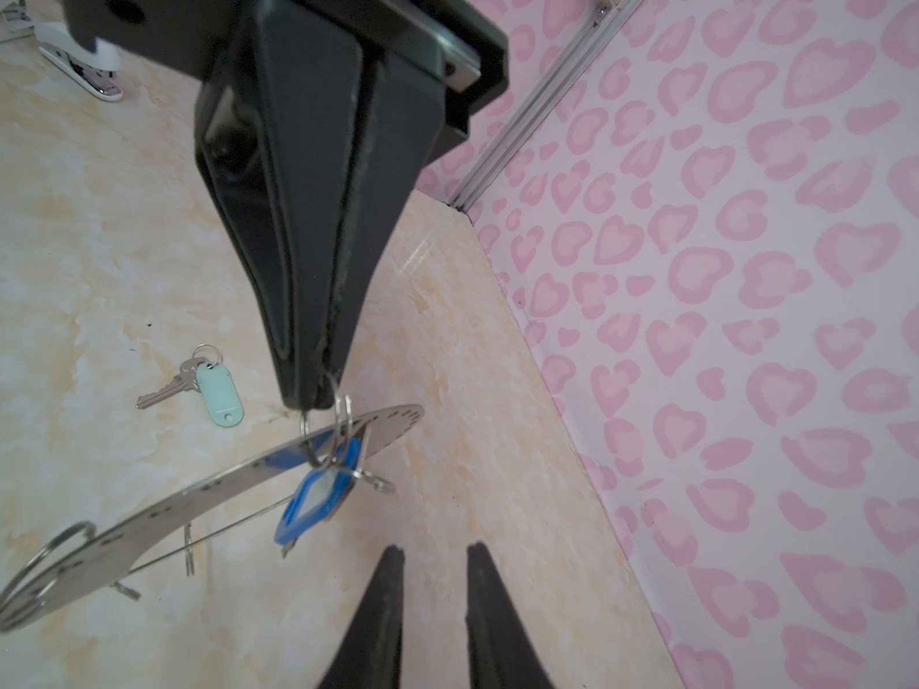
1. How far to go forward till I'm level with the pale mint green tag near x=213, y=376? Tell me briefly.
Approx. 178 mm.
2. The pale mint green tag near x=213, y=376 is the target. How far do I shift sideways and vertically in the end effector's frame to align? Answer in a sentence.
It's 162 mm to the left and 56 mm down.
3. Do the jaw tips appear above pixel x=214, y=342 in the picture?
No.
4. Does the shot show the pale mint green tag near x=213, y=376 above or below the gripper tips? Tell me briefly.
The pale mint green tag near x=213, y=376 appears above the gripper tips in the shot.
